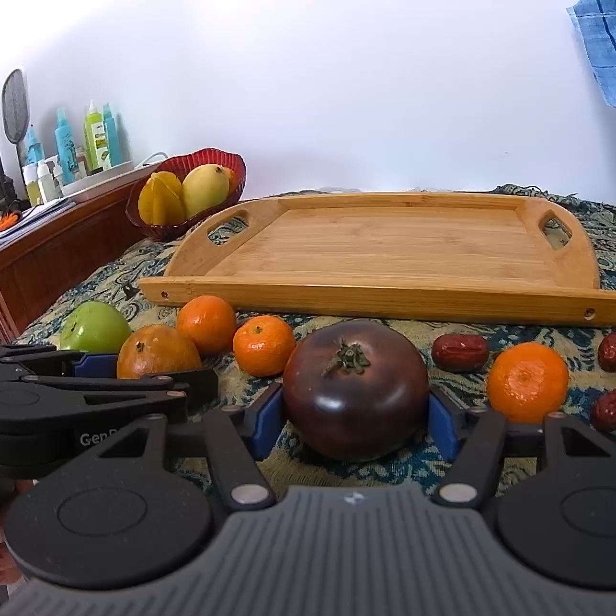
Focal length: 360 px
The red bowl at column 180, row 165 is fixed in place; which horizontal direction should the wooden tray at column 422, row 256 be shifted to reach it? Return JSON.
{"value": "left"}

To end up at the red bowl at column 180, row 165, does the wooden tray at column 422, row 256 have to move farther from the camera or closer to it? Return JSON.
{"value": "farther"}

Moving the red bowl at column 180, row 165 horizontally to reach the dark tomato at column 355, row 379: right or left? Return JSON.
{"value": "right"}

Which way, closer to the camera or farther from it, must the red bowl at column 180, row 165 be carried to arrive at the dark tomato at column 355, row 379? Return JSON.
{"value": "closer"}

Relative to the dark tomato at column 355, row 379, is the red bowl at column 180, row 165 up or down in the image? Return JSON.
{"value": "up"}

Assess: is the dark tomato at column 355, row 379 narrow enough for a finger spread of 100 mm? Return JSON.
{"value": true}

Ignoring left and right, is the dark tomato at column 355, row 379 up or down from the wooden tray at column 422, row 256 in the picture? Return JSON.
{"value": "down"}

